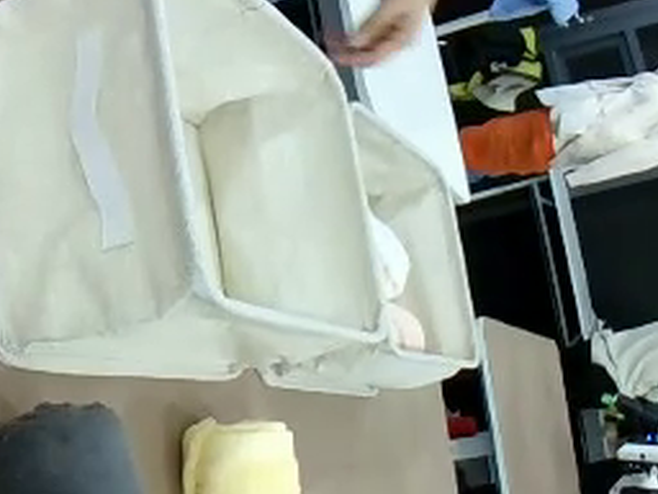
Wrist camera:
Input: Which is closer to the camera if you compare the point at (245,322) and the point at (327,73)?
Output: point at (245,322)
Input: Depth estimate for the point at (415,366), please. I need it in cm. Leave out the unit.
Output: 82.6
Input: What depth does the camera see the point at (427,484) at (cm)? Leave out the unit.
Output: 109.9
